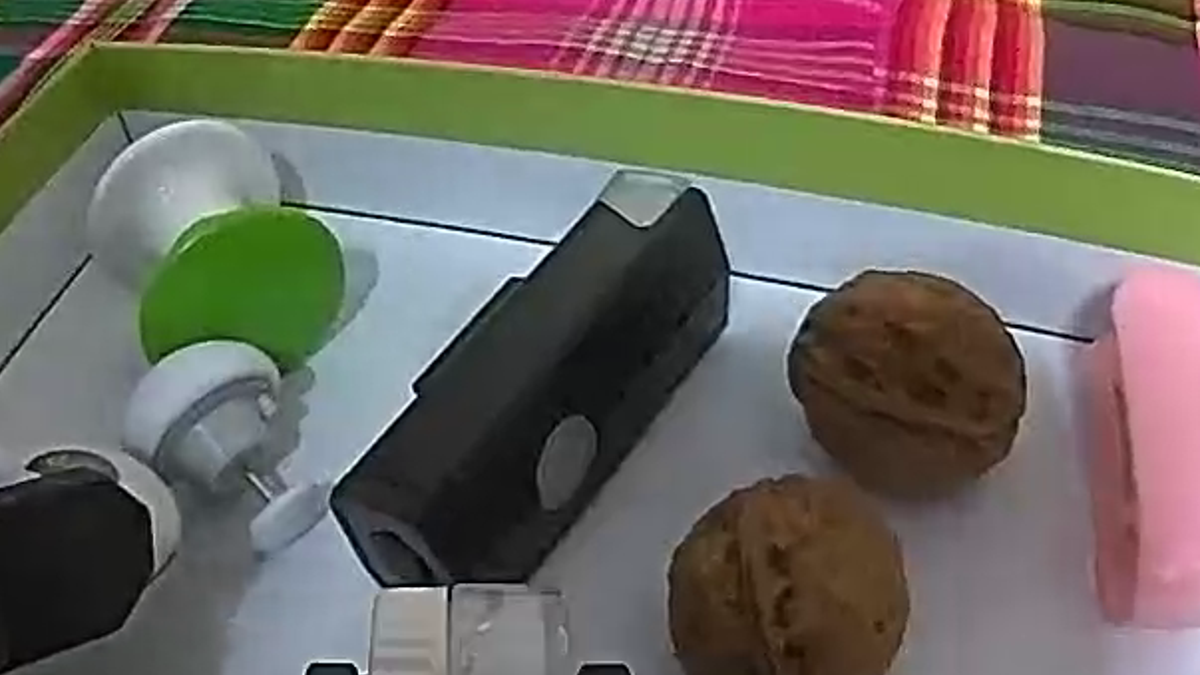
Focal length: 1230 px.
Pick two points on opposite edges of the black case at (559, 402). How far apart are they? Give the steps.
Actual span ≈ 2.9 cm
Edge pixels: (464, 329), (628, 456)
Span in the image = √((628 − 464)² + (456 − 329)²) = 207 px
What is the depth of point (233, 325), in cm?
18.0
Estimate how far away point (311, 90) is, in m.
0.198
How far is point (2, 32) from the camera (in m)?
0.300
